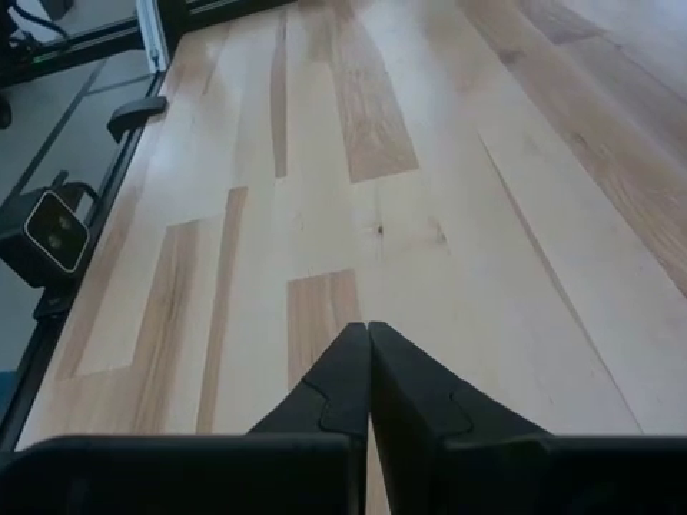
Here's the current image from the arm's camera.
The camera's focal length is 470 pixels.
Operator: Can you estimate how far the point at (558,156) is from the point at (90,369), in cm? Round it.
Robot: 29
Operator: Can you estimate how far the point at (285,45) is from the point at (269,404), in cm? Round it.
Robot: 42
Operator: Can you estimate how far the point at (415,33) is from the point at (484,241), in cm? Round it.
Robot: 28
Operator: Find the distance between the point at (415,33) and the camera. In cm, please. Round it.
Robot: 45
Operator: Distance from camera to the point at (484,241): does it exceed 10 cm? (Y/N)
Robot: Y
